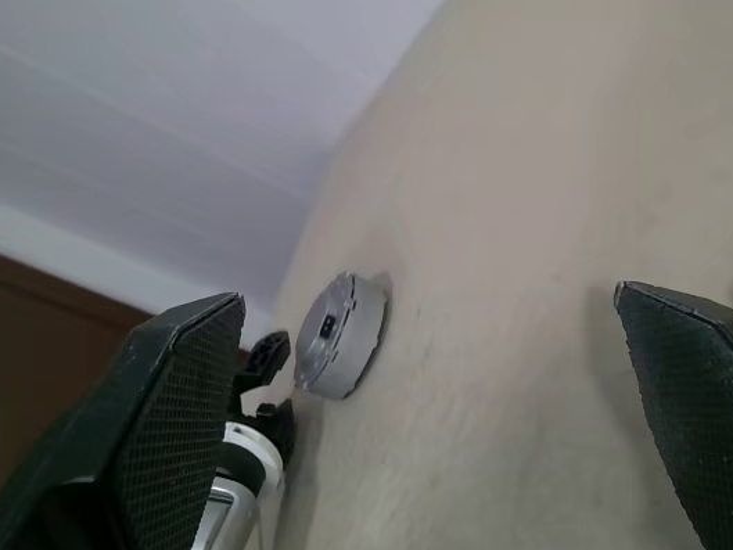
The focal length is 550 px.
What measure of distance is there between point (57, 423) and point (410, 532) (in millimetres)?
186

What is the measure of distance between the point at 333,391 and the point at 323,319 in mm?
50

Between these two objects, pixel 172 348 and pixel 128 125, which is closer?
pixel 172 348

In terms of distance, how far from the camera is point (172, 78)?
0.85 m

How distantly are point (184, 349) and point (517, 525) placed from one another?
0.420 ft

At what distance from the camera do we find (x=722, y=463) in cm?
7.0

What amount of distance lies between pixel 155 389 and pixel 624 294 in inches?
3.16

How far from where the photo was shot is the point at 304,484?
363mm

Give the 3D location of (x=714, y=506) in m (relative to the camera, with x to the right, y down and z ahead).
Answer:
(0.046, 0.031, 0.072)

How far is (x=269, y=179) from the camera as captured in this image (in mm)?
939

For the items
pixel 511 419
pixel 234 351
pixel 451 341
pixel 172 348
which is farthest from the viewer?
pixel 451 341

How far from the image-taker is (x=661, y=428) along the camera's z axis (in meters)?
0.09

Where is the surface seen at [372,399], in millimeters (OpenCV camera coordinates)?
(4, 72, 316)

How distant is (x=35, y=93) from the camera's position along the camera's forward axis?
894mm

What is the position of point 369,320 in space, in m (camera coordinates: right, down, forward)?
(0.002, 0.029, 0.347)

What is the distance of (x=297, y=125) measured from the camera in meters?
0.87

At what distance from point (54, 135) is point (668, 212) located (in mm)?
1011

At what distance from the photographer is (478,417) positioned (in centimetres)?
20.6

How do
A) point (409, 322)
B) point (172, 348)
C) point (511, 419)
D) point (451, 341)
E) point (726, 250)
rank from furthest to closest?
1. point (409, 322)
2. point (451, 341)
3. point (511, 419)
4. point (726, 250)
5. point (172, 348)

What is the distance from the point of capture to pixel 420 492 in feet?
0.74

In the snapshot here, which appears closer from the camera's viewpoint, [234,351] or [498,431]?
[234,351]

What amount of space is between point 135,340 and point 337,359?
0.896ft

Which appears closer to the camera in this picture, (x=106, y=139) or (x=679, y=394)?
(x=679, y=394)
